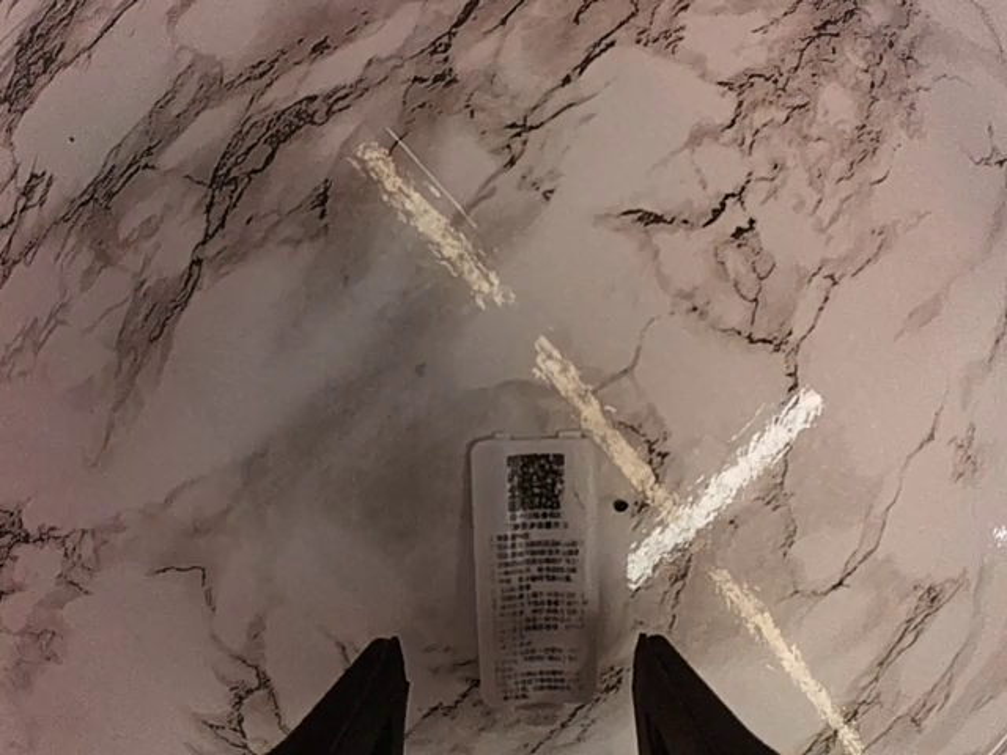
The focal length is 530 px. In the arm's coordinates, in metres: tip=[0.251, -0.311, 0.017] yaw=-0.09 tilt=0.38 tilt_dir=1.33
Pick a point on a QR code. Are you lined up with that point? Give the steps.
QR code: pixel (532, 472)
Spot straight below the gripper: (517, 652)
Offset right in the picture: about 0.004 m
Offset up in the picture: about 0.037 m
Picture right, in the arm's axes = (cos(yaw), sin(yaw)) = (cos(-0.09), sin(-0.09)) = (0.996, -0.090)
Picture up, in the arm's axes = (-sin(yaw), cos(yaw)) = (0.090, 0.996)
Move = offset right * picture right + offset up * picture up = 0.004 * (0.996, -0.090) + 0.037 * (0.090, 0.996) = (0.007, 0.036) m
Target = tip + move = (0.251, -0.311) + (0.007, 0.036) = (0.258, -0.275) m
Length of the move = sqrt(0.007^2 + 0.036^2) = 0.037 m
Lined up (within 0.02 m)? 0.037 >= 0.02, so no
